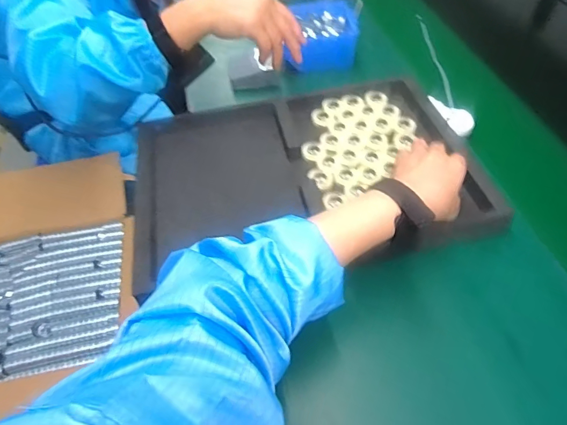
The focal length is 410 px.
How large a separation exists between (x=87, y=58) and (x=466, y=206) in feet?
1.588

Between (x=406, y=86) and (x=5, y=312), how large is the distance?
2.234 feet

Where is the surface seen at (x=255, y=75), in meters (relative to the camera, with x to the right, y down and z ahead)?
(-0.046, -0.224, 0.674)

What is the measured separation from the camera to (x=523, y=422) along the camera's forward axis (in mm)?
375

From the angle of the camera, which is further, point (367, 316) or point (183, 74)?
point (183, 74)

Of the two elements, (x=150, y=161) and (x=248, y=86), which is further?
(x=248, y=86)

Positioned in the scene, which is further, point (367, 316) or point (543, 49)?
point (543, 49)

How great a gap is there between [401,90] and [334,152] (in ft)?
0.534

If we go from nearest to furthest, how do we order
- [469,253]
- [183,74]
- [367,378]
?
1. [367,378]
2. [469,253]
3. [183,74]

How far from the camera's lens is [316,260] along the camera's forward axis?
32.4cm

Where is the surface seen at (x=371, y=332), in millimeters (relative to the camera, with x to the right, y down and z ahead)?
(91, 125, 426)

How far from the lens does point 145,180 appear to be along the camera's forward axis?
1.716 ft

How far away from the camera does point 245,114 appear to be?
1.961 ft

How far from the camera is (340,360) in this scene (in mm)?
411

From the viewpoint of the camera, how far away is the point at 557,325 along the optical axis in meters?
0.411

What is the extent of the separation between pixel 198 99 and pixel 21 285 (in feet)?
1.292

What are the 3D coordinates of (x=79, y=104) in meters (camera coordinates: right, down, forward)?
(-0.260, -0.138, 0.525)

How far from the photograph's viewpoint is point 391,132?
0.564 meters

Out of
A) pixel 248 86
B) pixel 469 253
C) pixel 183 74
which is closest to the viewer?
pixel 469 253

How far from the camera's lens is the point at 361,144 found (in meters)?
0.552

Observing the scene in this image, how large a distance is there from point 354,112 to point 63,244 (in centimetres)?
50.8

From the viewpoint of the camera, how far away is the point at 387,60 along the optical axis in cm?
72.9

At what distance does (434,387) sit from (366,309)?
9.6 cm
